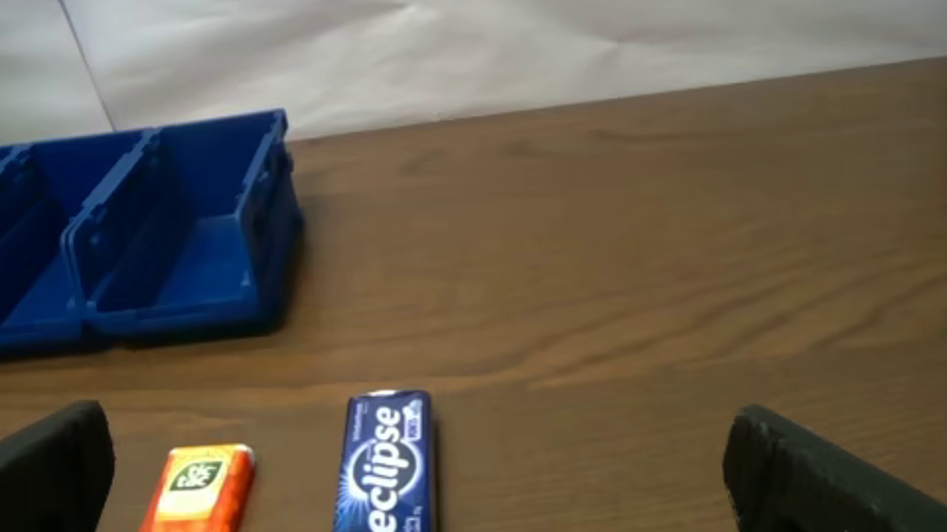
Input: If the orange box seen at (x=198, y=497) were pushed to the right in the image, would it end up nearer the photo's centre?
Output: yes
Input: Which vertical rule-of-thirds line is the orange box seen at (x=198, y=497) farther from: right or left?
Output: right
